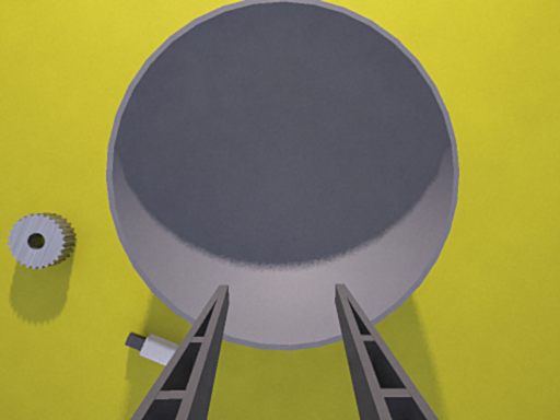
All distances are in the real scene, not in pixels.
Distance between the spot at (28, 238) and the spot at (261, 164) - 6.2 inches
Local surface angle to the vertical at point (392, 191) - 39°
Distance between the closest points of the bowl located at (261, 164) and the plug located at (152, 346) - 2.3 inches
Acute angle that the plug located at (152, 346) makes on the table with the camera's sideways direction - 24°
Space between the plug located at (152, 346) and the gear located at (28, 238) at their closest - 2.6 inches
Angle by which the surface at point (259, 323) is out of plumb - 21°
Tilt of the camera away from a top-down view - 3°
